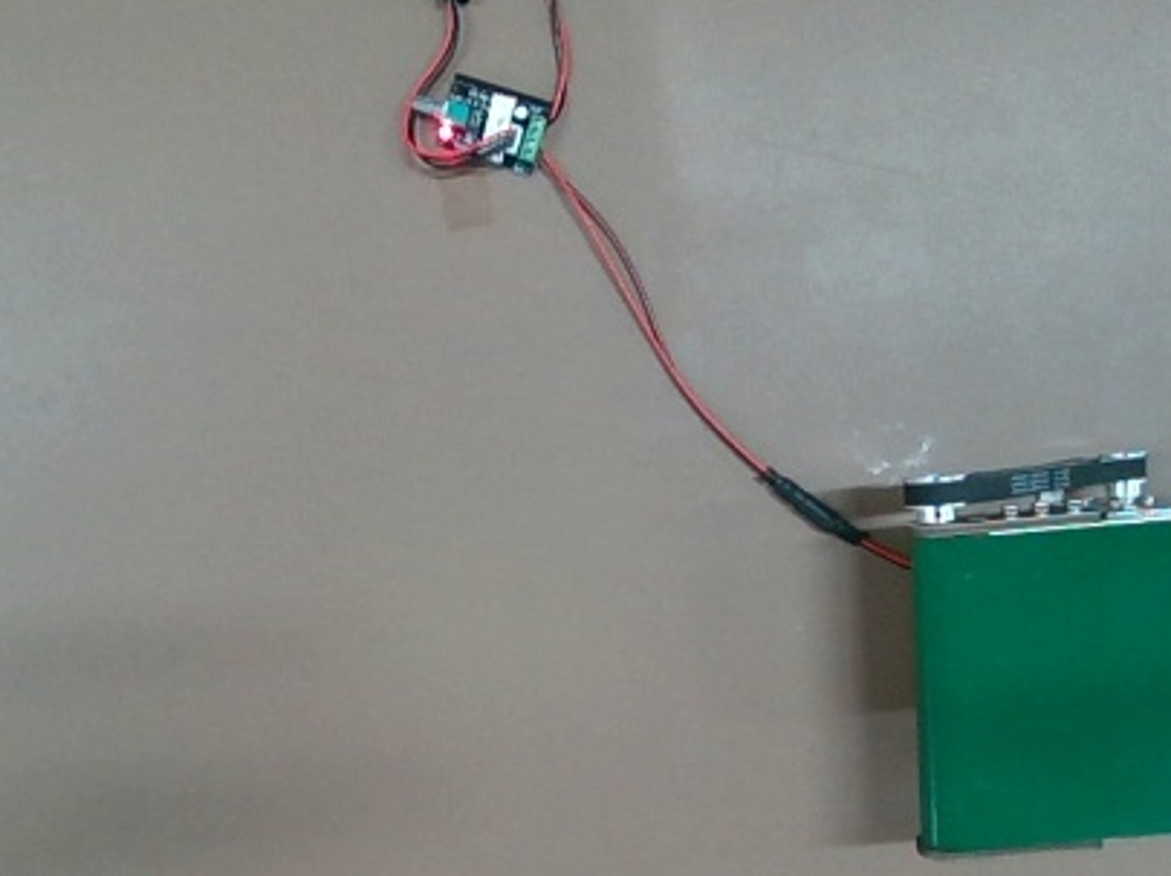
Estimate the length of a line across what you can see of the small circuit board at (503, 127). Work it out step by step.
Actual size ≈ 5.0 cm
Opposite edges: (443, 108), (542, 140)
Apparent size = √((542 − 443)² + (140 − 108)²) = 104 px
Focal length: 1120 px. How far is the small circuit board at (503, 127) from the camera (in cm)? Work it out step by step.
Distance = focal length × actual size ÷ apparent size = 1120 × 5.0 ÷ 104 = 53.8 cm
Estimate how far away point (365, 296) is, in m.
0.554
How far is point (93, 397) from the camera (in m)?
0.564
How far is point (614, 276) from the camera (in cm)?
55.0
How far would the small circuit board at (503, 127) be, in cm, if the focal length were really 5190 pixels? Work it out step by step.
Distance = focal length × actual size ÷ apparent size = 5190 × 5.0 ÷ 104 = 249.5 cm
